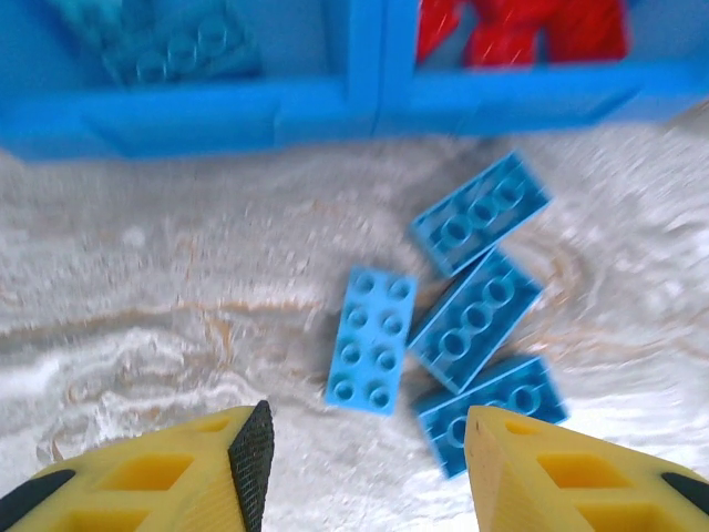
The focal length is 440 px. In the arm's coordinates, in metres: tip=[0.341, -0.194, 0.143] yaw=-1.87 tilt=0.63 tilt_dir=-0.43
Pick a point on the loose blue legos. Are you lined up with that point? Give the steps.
Loose blue legos: at (373, 339)
Going straight down, the gripper lands at: (343, 386)
Offset right in the picture ≈ 0.013 m
Offset up in the picture ≈ 0.021 m
Picture right, in the arm's axes = (cos(yaw), sin(yaw)) = (cos(-1.87), sin(-1.87)) = (-0.295, -0.956)
Picture up, in the arm's axes = (-sin(yaw), cos(yaw)) = (0.956, -0.295)
Move = offset right · picture right + offset up · picture up = 0.013 · (-0.295, -0.956) + 0.021 · (0.956, -0.295) = (0.016, -0.019) m
Goal = tip + move = (0.341, -0.194) + (0.016, -0.019) = (0.357, -0.213) m
Length of the move = √(0.016² + (-0.019)²) = 0.025 m
Lined up (within 0.02 m)? 0.025 ≥ 0.02, so no
